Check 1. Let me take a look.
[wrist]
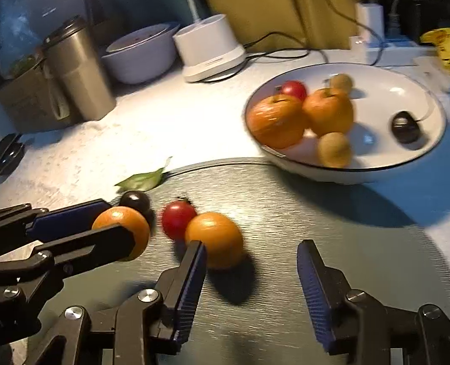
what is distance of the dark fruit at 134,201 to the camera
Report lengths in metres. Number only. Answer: 0.188
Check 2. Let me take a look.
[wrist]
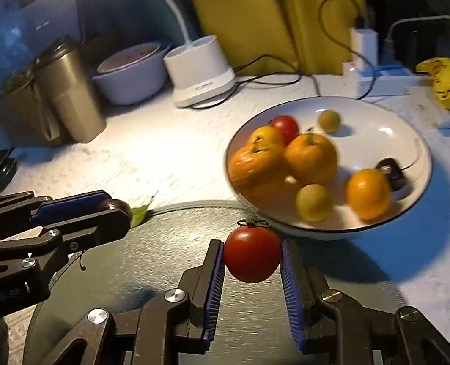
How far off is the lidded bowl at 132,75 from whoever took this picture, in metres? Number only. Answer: 0.366
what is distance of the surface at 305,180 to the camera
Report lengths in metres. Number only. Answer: 0.187
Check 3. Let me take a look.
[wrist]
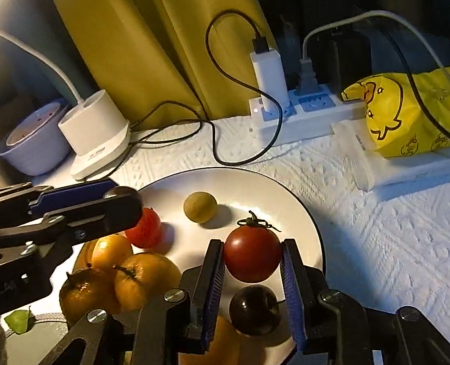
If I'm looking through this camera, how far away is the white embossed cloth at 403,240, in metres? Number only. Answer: 0.140
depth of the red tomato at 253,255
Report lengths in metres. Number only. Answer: 0.107
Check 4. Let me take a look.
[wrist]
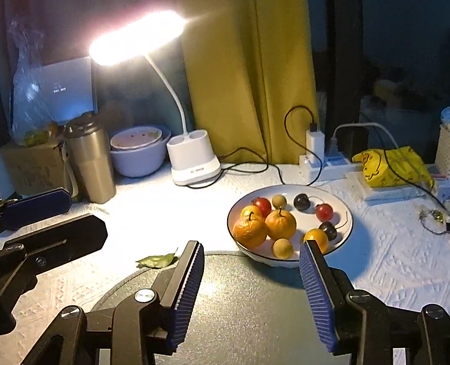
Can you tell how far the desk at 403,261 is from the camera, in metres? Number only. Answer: 0.272
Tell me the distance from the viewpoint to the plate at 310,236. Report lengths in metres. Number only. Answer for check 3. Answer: 0.139
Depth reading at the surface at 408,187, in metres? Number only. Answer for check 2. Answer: 0.162
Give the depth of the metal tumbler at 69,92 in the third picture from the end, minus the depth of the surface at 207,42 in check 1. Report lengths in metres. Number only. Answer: -0.052
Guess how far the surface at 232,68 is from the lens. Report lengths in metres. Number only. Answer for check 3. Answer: 0.271
